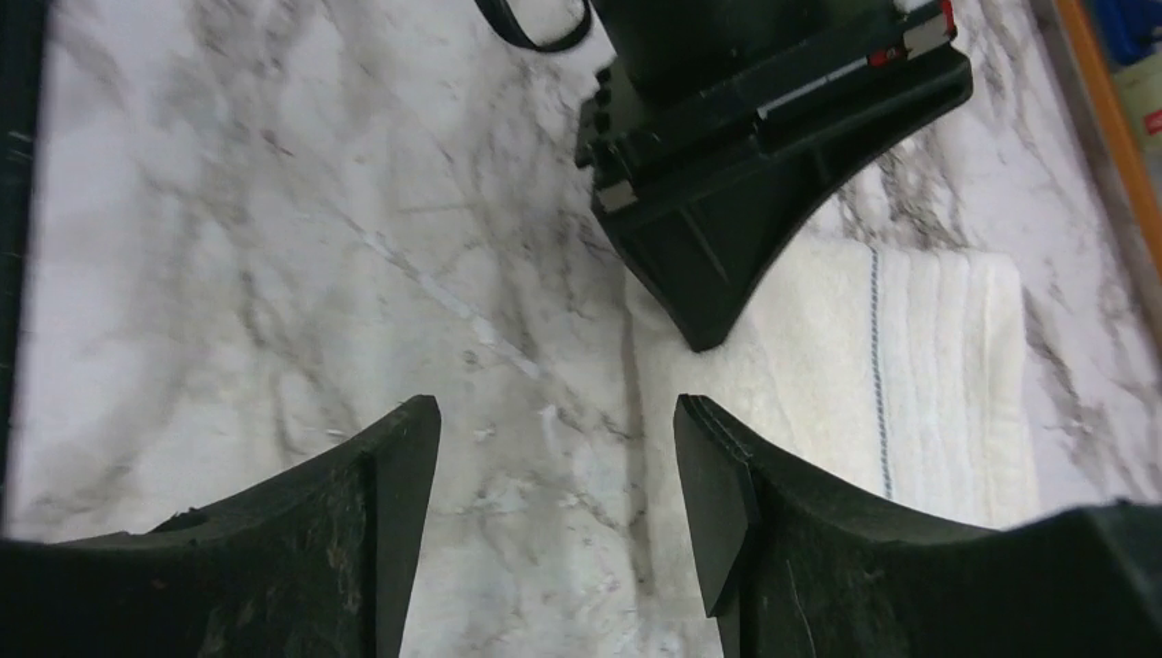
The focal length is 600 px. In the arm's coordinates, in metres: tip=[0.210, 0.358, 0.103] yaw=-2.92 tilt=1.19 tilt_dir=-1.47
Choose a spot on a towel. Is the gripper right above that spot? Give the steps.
Towel: at (865, 366)
Spot straight below the gripper: (500, 444)
Gap right in the picture ≈ 0.164 m
Gap up in the picture ≈ 0.037 m
Picture right, in the arm's axes = (cos(yaw), sin(yaw)) = (cos(-2.92), sin(-2.92)) = (-0.976, -0.220)
Picture up, in the arm's axes = (-sin(yaw), cos(yaw)) = (0.220, -0.976)
Move = gap right · picture right + gap up · picture up = 0.164 · (-0.976, -0.220) + 0.037 · (0.220, -0.976) = (-0.152, -0.072) m
Target = tip + move = (0.210, 0.358) + (-0.152, -0.072) = (0.058, 0.286) m
Distance to move = √((-0.152)² + (-0.072)²) = 0.168 m
Lined up (within 0.02 m)? 0.168 ≥ 0.02, so no
